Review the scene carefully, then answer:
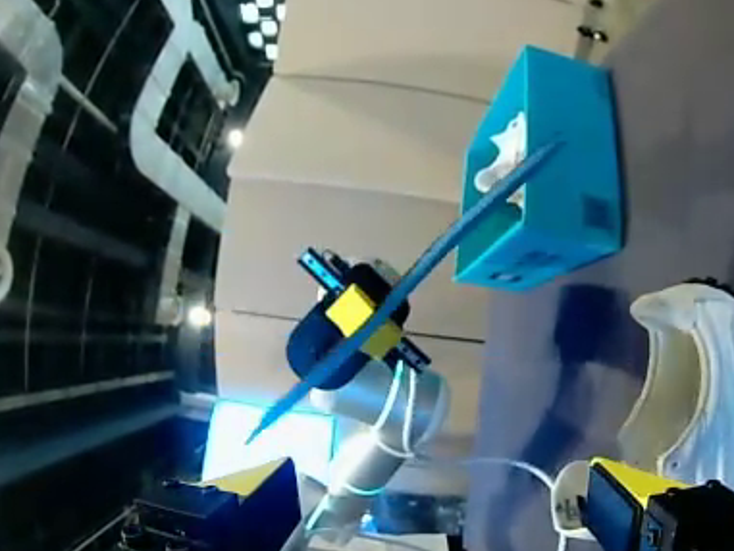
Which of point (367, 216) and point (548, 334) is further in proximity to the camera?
point (367, 216)

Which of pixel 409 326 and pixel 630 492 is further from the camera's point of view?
pixel 409 326

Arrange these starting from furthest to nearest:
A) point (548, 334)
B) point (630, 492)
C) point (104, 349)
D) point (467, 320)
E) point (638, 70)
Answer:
point (104, 349) → point (467, 320) → point (548, 334) → point (638, 70) → point (630, 492)

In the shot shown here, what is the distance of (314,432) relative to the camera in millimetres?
1900

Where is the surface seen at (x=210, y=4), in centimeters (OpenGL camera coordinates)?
(-233.8, 373.7, -441.9)

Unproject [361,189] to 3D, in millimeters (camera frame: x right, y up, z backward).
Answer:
(-36, 416, -1952)

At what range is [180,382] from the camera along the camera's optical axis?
19.384 feet

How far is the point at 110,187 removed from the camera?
4.239 meters

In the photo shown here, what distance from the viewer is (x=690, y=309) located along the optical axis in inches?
7.97

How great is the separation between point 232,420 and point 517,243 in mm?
1800

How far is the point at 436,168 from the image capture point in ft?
6.549

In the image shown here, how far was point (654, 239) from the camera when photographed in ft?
1.211

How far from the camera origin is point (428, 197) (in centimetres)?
193.3

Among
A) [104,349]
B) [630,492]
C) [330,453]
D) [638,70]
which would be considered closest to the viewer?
[630,492]

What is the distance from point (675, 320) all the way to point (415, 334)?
1828 millimetres

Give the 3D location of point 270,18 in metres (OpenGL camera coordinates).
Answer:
(-1.478, 3.518, -4.678)

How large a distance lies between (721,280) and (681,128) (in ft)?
0.610

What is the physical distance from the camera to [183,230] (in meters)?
5.568

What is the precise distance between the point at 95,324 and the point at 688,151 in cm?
540.6

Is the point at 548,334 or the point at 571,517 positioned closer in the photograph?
the point at 571,517

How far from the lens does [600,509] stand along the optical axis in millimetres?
82

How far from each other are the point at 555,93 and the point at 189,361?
639.1 centimetres

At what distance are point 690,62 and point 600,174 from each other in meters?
0.197
